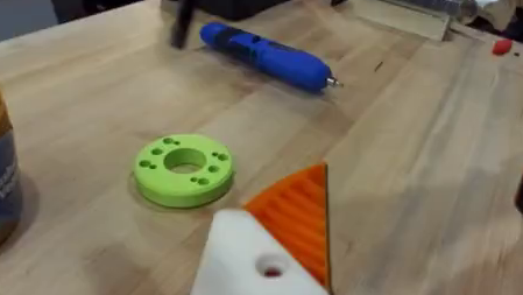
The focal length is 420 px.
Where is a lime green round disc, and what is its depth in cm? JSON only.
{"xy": [183, 170], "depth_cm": 40.9}
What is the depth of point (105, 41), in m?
0.599
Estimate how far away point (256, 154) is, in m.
0.454
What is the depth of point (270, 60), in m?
0.569
